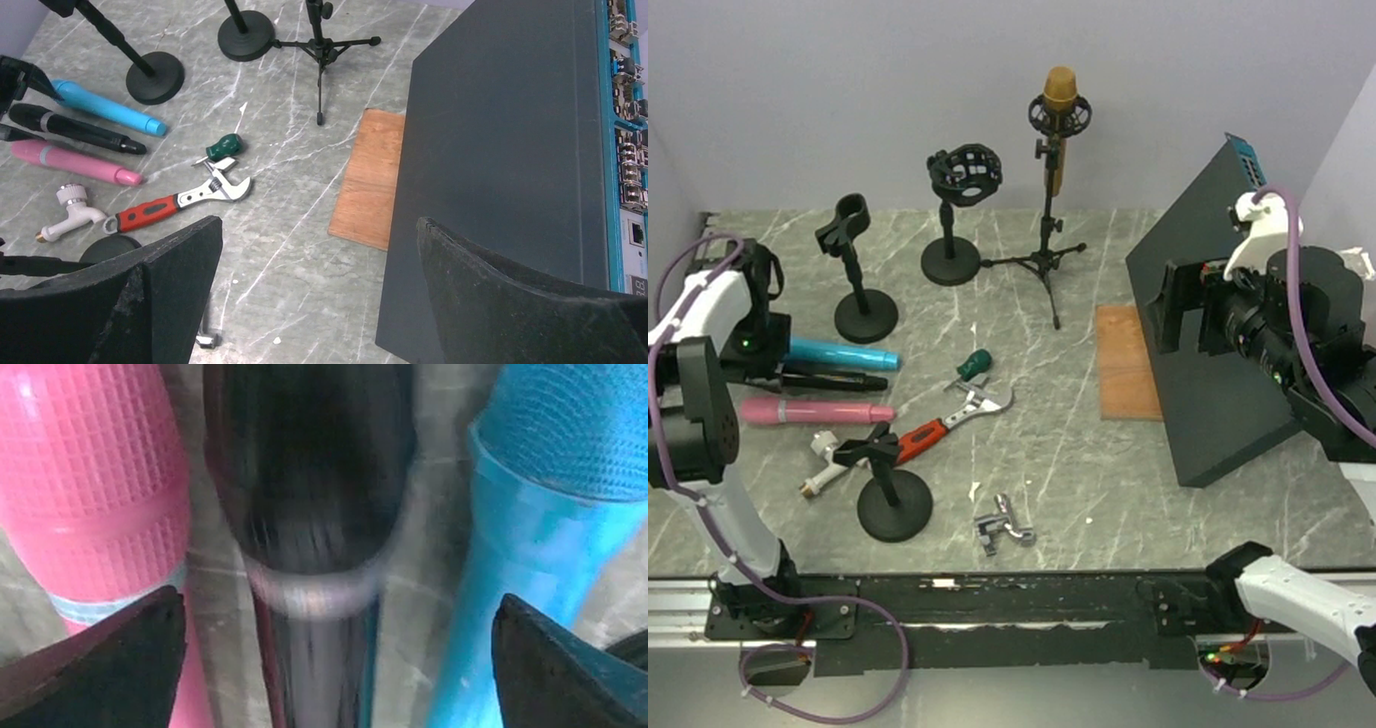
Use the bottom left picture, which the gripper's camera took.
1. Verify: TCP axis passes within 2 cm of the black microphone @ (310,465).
no
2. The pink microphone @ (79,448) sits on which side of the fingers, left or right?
left
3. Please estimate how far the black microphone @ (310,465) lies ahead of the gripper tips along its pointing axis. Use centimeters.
1.0
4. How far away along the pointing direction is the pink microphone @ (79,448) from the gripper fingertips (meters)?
0.013
